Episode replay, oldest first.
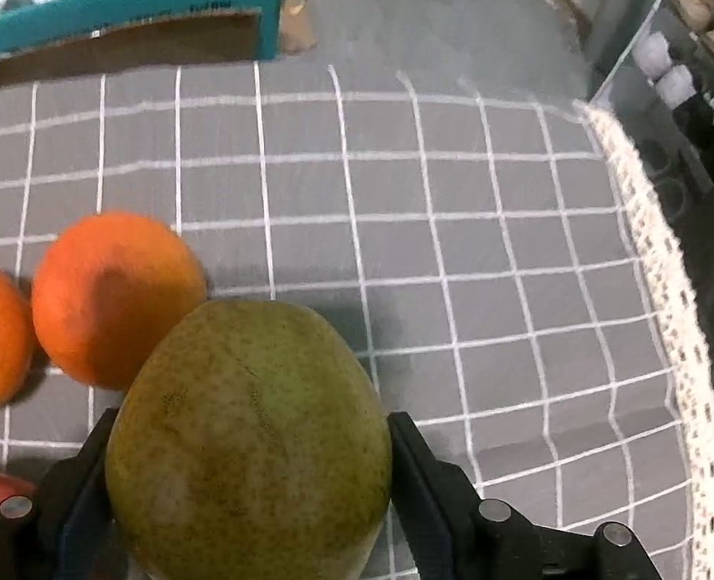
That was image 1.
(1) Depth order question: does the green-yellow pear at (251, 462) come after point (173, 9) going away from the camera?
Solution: nope
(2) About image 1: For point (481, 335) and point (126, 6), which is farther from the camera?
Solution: The more distant is point (126, 6).
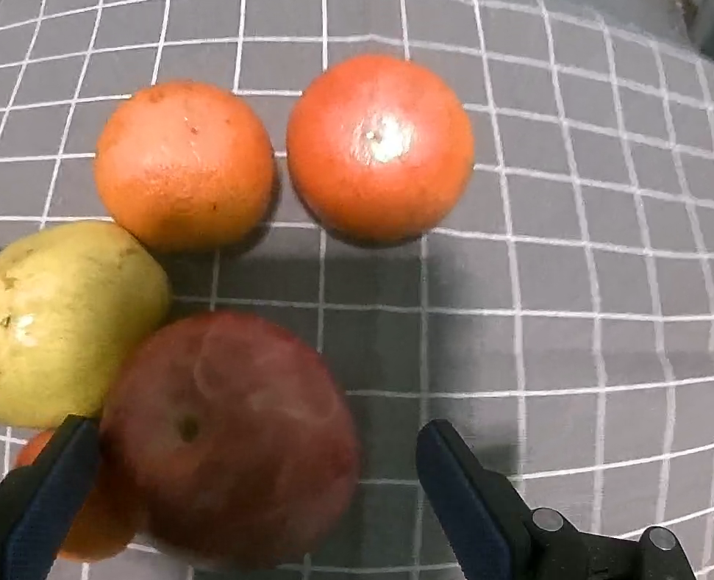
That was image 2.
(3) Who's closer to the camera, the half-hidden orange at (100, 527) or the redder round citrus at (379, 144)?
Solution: The half-hidden orange, I think.
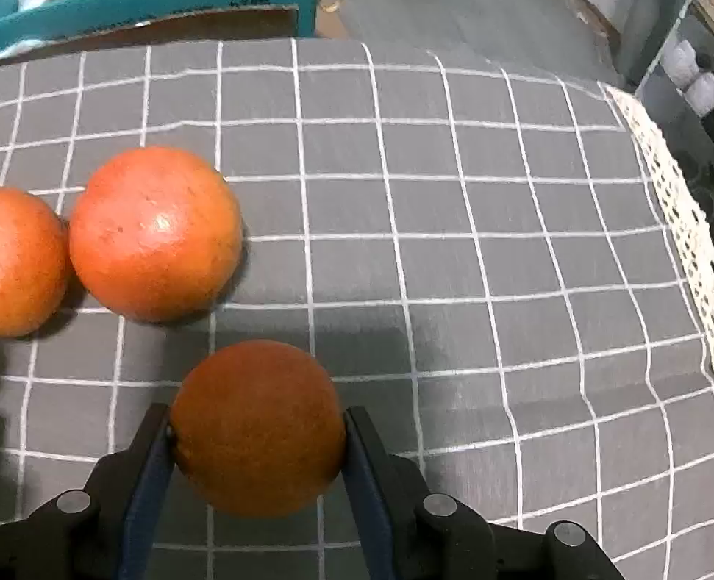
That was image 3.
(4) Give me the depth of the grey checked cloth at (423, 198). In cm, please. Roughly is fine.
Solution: That's 22 cm.
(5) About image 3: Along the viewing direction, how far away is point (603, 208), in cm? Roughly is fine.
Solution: Estimated at 22 cm.
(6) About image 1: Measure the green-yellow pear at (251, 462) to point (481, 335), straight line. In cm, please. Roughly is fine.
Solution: Close to 15 cm.
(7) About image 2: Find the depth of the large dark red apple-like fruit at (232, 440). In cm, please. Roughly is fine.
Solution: Depth: 10 cm.
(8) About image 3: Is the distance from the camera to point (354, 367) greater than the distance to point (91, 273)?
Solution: yep
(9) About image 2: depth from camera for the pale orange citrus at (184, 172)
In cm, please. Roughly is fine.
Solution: It's roughly 12 cm from the lens.
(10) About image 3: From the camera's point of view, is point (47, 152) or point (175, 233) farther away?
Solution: Point (47, 152) is the farther one.
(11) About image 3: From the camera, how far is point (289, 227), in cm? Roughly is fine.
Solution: Close to 20 cm.
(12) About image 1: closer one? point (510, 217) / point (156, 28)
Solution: It looks like point (510, 217) is nearer.
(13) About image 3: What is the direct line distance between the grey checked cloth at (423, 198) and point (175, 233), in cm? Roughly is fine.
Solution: Just about 12 cm.
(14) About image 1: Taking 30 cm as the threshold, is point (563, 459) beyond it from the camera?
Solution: nope
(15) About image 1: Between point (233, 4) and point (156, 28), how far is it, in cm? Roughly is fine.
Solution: 7 cm or so.
